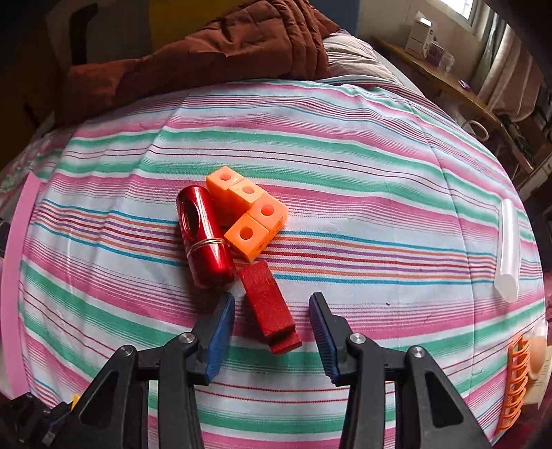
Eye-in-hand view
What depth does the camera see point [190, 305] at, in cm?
12.2
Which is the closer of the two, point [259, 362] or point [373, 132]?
point [259, 362]
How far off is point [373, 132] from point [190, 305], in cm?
24.0
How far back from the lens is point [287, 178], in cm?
16.4
